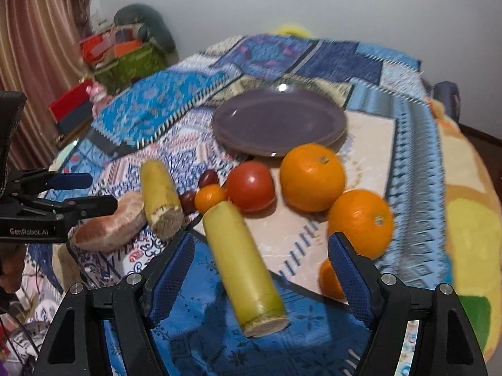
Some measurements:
Which side edge of the frame is the cluttered basket seen at (126, 58) farthest from: left or right? Right
After mirroring the image horizontally, which of the two has the larger x coordinate, the red tomato seen at (250, 186) or the peeled pomelo segment? The peeled pomelo segment
Moving a pointer leftward across the image, is the red tomato seen at (250, 186) reached after the peeled pomelo segment? No
